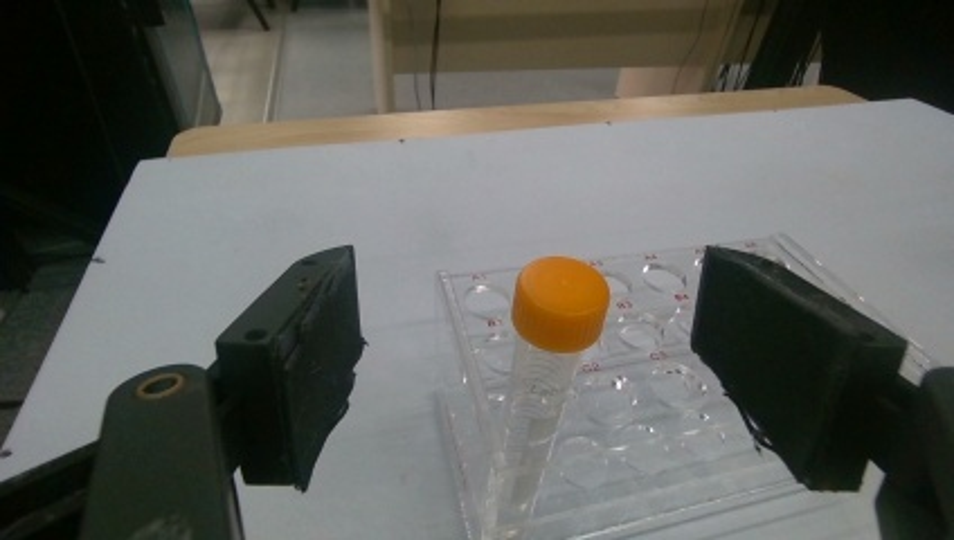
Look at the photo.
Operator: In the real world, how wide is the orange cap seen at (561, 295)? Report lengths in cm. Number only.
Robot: 1.9
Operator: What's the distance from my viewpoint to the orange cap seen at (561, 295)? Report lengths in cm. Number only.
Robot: 10.6
